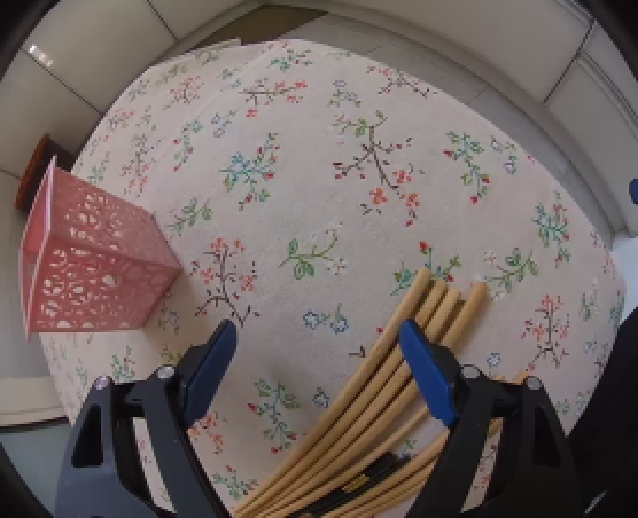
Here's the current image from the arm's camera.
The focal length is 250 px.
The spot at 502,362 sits 4.2 in from the camera.
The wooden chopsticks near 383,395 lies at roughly 4.5 in from the camera.
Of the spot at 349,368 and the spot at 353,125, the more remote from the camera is the spot at 353,125.
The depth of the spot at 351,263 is 5.2 in.
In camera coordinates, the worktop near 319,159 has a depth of 5.7 in.
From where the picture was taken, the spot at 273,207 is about 5.7 in away.
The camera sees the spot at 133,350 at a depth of 5.8 in.
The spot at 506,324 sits 4.4 in from the camera.
